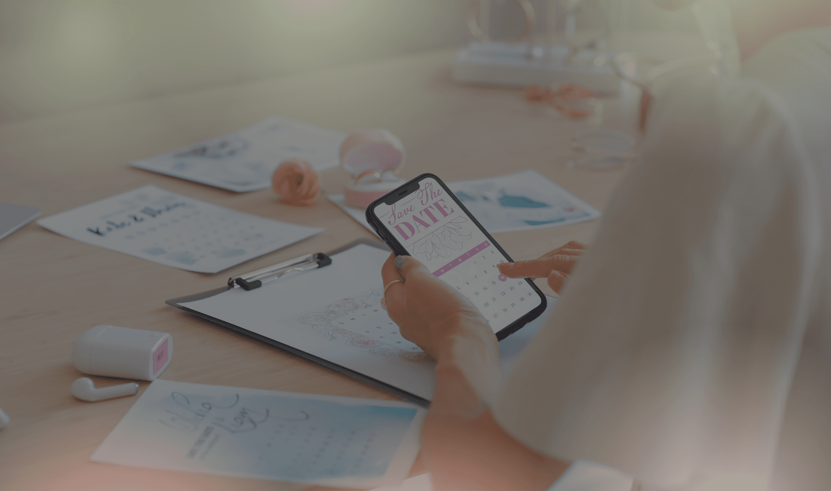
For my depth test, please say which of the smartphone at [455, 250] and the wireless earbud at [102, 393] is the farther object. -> the smartphone
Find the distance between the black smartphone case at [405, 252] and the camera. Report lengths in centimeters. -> about 74.8 centimeters
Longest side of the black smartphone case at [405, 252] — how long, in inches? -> about 5.9 inches
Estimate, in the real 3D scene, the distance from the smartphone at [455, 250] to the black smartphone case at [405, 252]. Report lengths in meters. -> about 0.045 meters
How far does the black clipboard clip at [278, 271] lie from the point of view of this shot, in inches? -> about 32.9 inches
